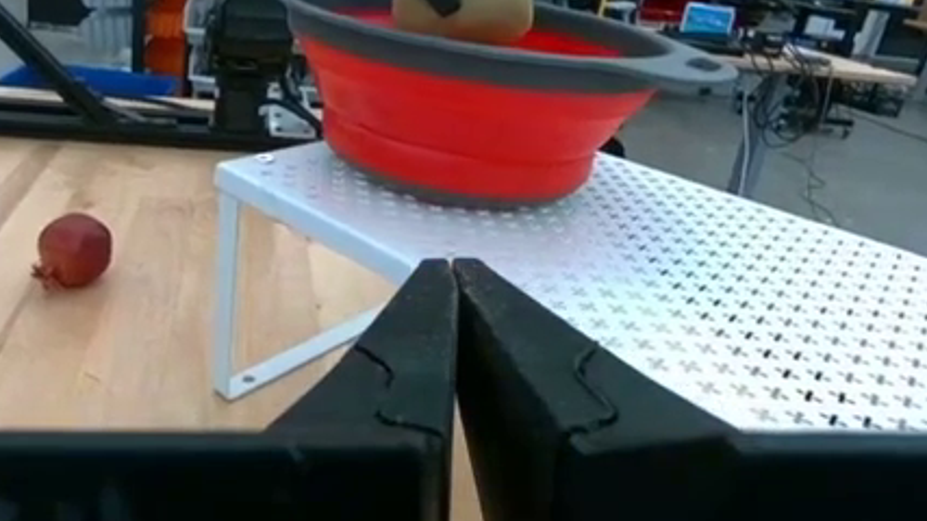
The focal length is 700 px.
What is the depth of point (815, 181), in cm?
371.2
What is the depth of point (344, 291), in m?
0.512
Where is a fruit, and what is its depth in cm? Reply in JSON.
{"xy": [74, 239], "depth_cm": 45.9}
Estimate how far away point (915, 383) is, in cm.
23.3
